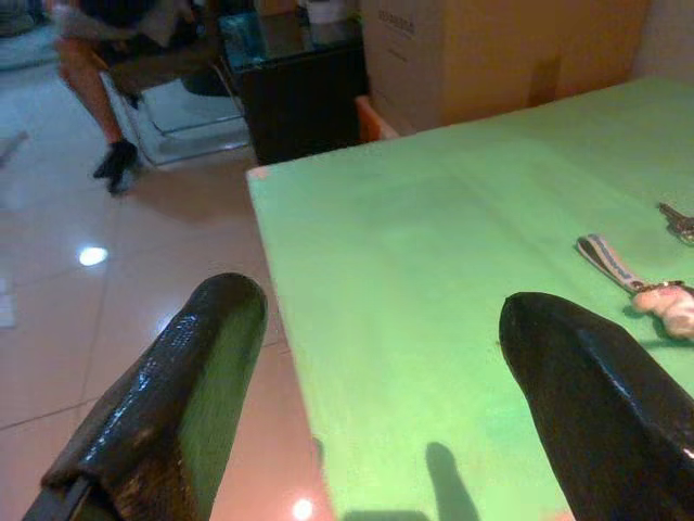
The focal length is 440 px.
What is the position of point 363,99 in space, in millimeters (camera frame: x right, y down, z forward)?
(24, -342, 930)

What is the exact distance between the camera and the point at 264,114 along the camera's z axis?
916mm

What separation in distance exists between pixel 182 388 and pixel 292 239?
14.42 inches

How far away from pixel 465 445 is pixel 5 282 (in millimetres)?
1477

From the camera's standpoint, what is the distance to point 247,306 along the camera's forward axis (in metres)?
0.09

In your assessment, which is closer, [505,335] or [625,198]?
[505,335]

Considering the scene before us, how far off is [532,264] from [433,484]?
0.20 m

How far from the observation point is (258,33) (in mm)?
1034

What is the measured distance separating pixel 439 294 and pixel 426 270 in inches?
1.21

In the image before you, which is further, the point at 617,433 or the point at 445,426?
the point at 445,426

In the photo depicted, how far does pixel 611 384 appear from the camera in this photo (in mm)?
66

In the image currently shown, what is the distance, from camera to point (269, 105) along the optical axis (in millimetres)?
909

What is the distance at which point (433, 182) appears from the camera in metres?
0.48

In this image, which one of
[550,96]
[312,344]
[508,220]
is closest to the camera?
[312,344]

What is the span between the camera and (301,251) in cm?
40.9

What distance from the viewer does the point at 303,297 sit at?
360mm

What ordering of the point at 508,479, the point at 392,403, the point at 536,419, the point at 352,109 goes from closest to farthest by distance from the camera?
the point at 536,419
the point at 508,479
the point at 392,403
the point at 352,109

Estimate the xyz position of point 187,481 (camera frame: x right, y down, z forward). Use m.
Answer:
(-0.024, 0.032, 0.065)

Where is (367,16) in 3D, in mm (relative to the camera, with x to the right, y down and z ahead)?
(27, -445, 797)

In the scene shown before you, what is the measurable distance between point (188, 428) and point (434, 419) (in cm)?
22.3

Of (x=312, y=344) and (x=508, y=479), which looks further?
(x=312, y=344)

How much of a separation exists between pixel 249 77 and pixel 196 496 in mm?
910

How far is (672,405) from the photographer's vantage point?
6.1 cm
